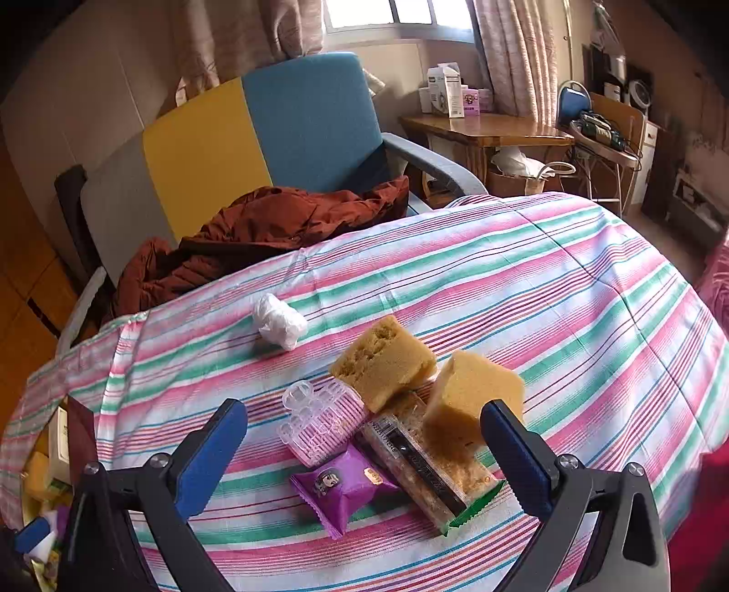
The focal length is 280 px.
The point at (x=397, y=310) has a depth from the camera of 294 mm.
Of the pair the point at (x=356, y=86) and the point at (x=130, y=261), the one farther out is the point at (x=356, y=86).
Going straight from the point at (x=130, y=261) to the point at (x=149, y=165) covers 436 mm.
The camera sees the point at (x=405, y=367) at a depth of 208 mm.
